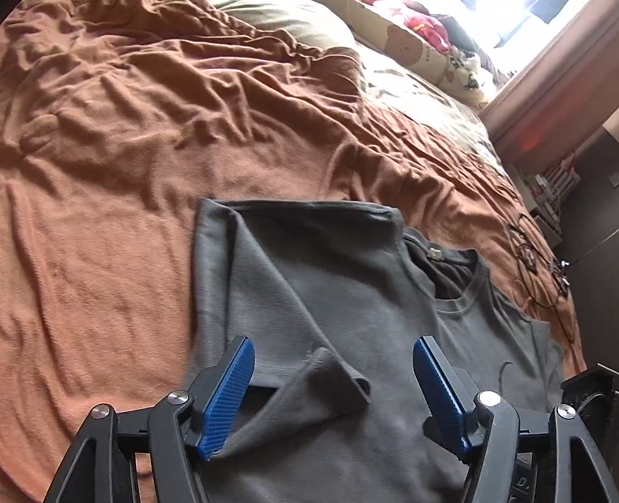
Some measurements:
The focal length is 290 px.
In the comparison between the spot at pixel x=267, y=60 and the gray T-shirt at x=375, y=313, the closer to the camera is the gray T-shirt at x=375, y=313.
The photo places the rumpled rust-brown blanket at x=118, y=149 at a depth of 22.9 centimeters.
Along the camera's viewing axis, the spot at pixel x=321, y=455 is 16.9 centimeters out.
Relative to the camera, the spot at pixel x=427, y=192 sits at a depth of 38.6 centimeters.
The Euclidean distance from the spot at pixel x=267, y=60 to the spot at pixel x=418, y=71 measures 99.2 centimeters.
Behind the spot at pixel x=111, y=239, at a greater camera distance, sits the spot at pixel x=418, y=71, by 87.1 centimeters.
